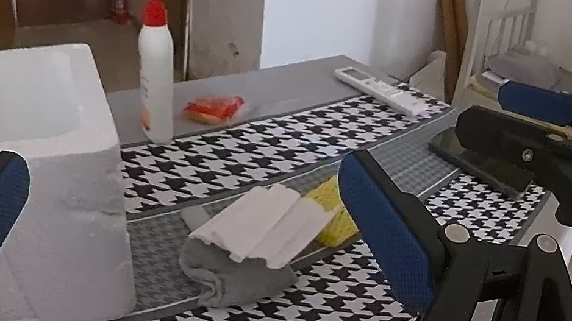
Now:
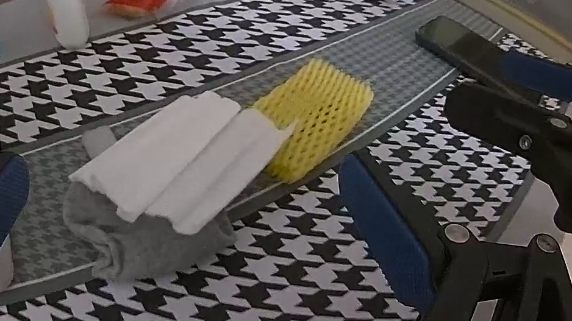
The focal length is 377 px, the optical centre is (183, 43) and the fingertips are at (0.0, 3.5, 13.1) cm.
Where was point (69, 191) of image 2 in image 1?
[184, 246]
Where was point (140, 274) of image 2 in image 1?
[233, 302]
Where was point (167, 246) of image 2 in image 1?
[256, 281]
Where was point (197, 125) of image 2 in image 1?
[277, 203]
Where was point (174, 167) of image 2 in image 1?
[262, 230]
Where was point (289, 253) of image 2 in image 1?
[333, 291]
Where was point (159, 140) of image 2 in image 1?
[254, 210]
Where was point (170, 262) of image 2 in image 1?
[258, 292]
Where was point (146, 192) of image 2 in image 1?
[248, 243]
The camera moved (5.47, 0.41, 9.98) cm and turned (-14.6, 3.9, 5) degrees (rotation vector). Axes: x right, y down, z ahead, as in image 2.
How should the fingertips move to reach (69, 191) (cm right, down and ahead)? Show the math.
In image 1: (184, 246)
Lens distortion: too large to triangulate
Estimated depth: about 18.6 cm
Right of the camera: about -6.2 cm
Down from the camera: about 8.0 cm
From the fingertips = (right, down, depth) - fingertips = (-6.2, 8.0, 18.6) - (0.0, 3.5, 13.1) = (-6.2, 4.5, 5.5) cm
Between the fingers? no
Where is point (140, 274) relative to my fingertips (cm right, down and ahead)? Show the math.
In image 1: (233, 302)
Lens distortion: too large to triangulate
Estimated depth: about 15.9 cm
Right of the camera: about -2.1 cm
Down from the camera: about 11.4 cm
From the fingertips = (right, down, depth) - fingertips = (-2.1, 11.4, 15.9) - (0.0, 3.5, 13.1) = (-2.1, 7.9, 2.8) cm
Between the fingers? no
